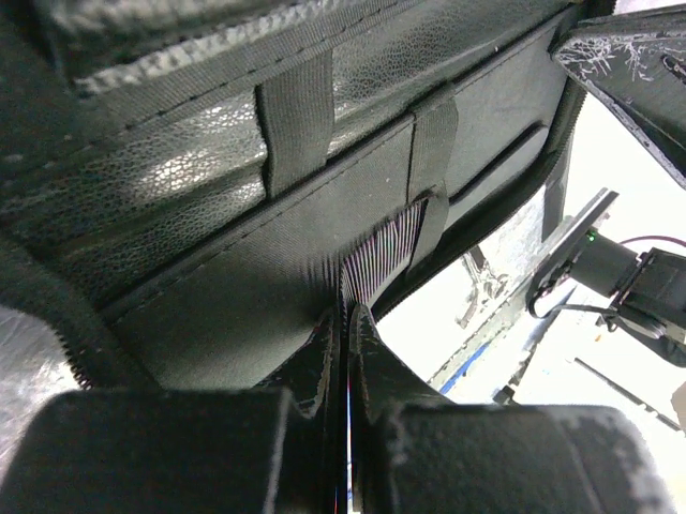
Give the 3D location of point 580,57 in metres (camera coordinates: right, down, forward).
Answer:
(0.090, -0.079, 0.162)

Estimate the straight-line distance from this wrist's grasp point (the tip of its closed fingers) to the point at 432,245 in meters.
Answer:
0.051

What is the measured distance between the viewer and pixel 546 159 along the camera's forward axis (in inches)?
8.60

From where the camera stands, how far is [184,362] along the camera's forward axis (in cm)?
10.7

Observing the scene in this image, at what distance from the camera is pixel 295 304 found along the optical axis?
0.129 metres

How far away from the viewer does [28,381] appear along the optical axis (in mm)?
85

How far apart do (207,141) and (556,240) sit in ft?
1.447

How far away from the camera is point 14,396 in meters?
0.084

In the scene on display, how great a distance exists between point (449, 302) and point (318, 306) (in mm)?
157

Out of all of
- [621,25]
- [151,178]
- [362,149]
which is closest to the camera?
[151,178]

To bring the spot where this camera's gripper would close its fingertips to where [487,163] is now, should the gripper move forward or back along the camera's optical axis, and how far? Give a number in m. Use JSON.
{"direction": "forward", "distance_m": 0.030}

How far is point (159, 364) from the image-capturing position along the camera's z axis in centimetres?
10.0

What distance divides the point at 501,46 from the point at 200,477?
0.485ft

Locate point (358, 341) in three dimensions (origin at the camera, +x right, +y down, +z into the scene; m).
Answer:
(0.002, 0.020, 0.104)

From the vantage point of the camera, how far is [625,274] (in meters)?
0.460

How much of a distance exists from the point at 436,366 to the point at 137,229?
12.44 inches

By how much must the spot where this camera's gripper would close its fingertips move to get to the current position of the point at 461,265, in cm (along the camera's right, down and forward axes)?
(6.9, -1.5, 10.2)

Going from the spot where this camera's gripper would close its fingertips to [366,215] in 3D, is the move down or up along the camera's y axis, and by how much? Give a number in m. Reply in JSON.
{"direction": "up", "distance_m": 0.032}

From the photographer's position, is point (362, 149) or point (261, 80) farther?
point (362, 149)

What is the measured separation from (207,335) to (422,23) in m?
0.093

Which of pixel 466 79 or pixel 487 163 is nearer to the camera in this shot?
pixel 466 79

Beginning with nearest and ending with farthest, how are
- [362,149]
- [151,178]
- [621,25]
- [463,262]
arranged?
1. [151,178]
2. [362,149]
3. [621,25]
4. [463,262]

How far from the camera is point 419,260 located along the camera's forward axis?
17.5cm

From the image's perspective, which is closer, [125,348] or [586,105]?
[125,348]

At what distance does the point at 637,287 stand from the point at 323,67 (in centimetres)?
48.4

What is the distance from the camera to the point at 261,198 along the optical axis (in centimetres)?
9.6

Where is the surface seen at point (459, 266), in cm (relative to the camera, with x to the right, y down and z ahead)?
(6.5, 0.5, 24.9)
